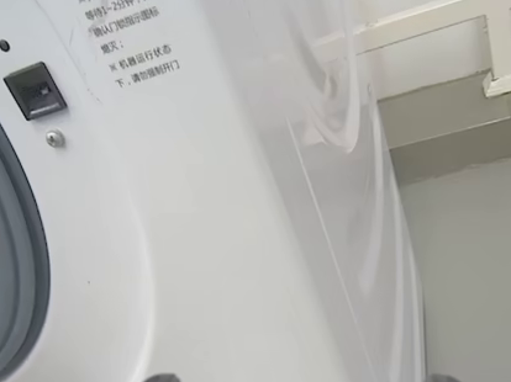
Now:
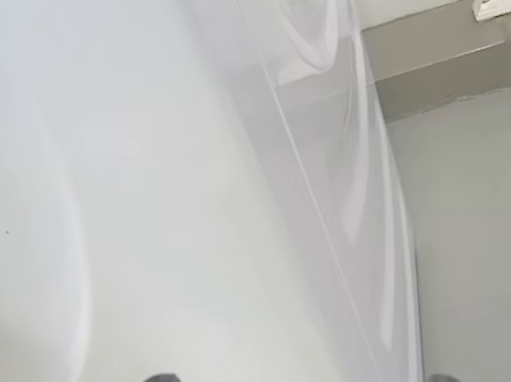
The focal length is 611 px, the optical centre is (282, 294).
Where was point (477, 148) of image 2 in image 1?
[484, 213]
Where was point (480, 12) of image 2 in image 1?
[489, 89]
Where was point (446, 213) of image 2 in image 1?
[454, 272]
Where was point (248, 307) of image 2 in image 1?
[281, 349]
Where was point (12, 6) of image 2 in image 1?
[124, 123]
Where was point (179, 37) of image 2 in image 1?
[244, 150]
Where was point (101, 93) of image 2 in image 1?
[182, 184]
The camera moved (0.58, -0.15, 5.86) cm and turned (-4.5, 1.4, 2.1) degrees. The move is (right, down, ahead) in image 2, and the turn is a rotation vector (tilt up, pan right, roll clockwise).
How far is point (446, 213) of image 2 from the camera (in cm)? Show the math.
Match in image 1: (454, 272)
Lens distortion: small
Without the rotation = (454, 272) rotated by (4.5, -1.4, -2.1) degrees = (437, 218)
Shift in x = 437 − 446 = -9 px, too small to triangulate
Estimated depth ≈ 68.2 cm
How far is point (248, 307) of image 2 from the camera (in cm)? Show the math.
Match in image 1: (281, 349)
Lens distortion: small
Without the rotation = (281, 349) rotated by (4.5, -1.4, -2.1) degrees = (267, 301)
Shift in x = 267 − 248 = 19 px
Pixels from centre = 267 − 282 = -15 px
Depth = (focal length × move right − pixels from centre × move ahead) / shift = (611 × 0.58 − (-15) × 5.86) / 19 = (354.38 − (-87.9)) / 19 = 442.28 / 19 = 23.3 cm
